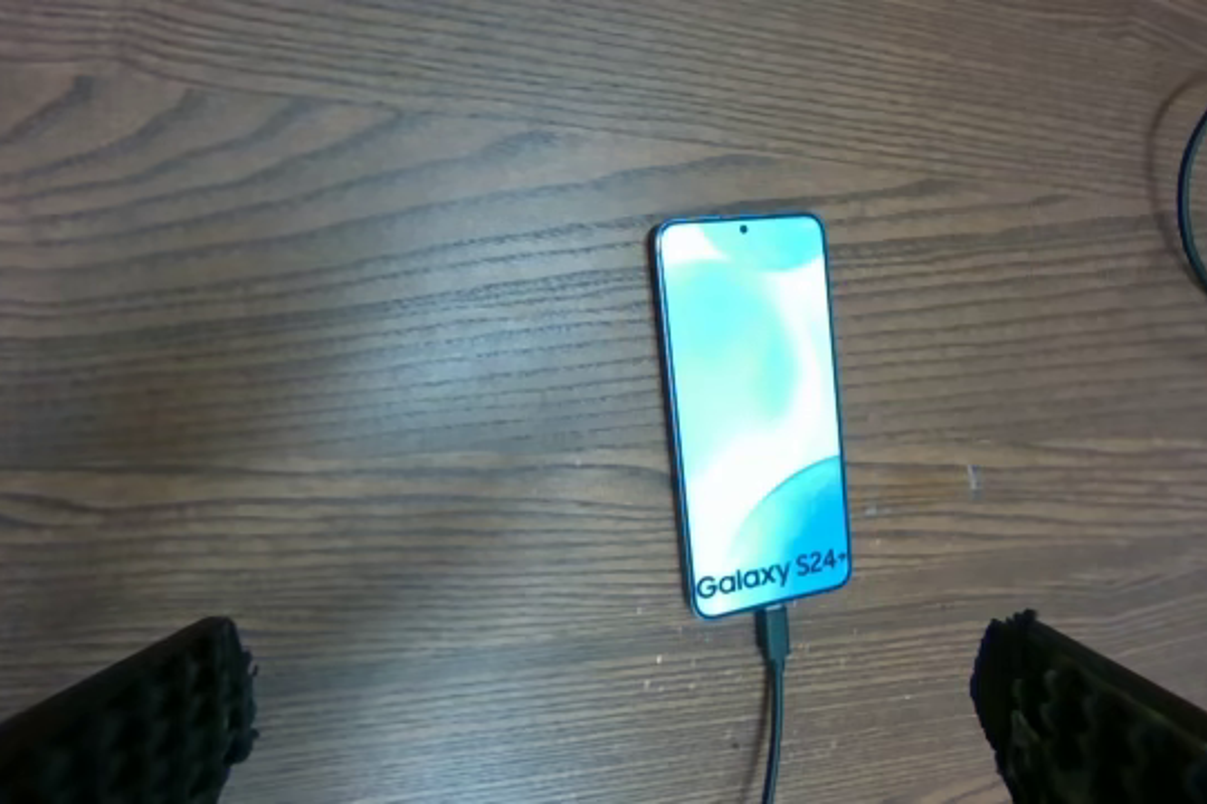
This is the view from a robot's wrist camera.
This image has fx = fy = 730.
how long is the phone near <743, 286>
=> about 6.1 in
